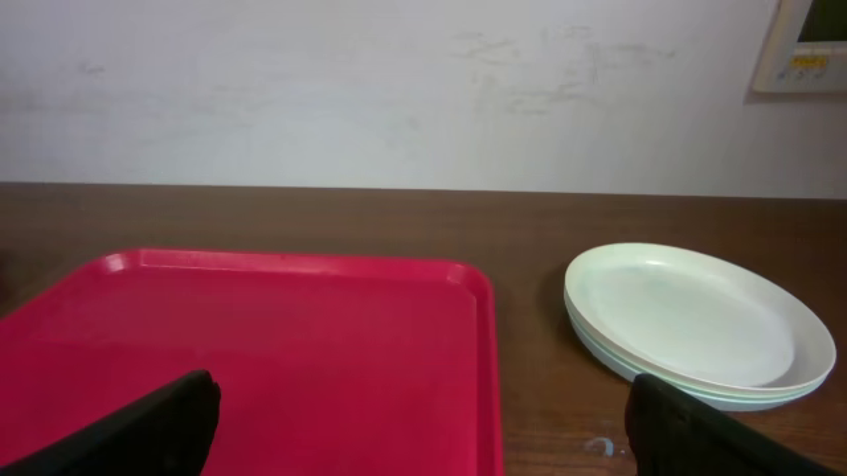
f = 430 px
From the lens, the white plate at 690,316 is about 36.4 cm away.
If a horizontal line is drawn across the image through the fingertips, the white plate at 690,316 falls above it.
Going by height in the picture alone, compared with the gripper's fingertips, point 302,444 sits lower.
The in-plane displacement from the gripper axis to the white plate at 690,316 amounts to 22.9 cm right and 14.2 cm down.
